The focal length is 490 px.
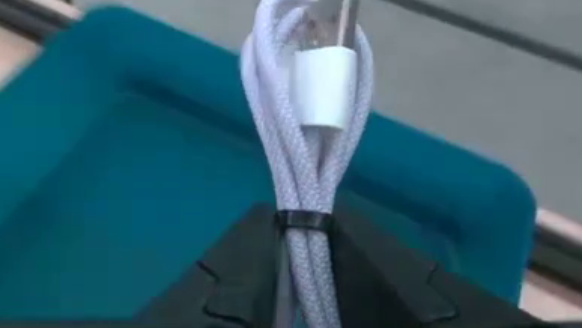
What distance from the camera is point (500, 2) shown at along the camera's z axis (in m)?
1.988

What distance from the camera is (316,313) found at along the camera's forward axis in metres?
0.090

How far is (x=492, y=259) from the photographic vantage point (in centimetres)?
23.8

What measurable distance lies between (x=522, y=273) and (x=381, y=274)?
0.168 m

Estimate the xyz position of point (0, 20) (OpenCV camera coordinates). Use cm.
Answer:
(-22.3, -11.0, 35.3)

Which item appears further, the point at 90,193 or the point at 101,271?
the point at 90,193

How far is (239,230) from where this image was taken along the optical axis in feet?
0.294

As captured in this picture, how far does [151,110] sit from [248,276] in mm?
266

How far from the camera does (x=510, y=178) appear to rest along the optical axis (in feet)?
0.797

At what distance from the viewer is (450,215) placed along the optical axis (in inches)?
10.88

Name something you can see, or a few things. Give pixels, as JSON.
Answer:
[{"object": "coiled white cable", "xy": [310, 88]}]

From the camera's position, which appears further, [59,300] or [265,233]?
[59,300]

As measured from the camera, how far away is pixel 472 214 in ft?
0.871

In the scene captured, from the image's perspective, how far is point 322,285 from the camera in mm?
92

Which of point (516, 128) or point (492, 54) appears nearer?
point (516, 128)

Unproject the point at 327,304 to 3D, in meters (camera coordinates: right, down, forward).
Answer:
(0.006, 0.026, 0.091)

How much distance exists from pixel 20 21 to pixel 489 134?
147.9 cm

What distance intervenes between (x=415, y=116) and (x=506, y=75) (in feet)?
1.367
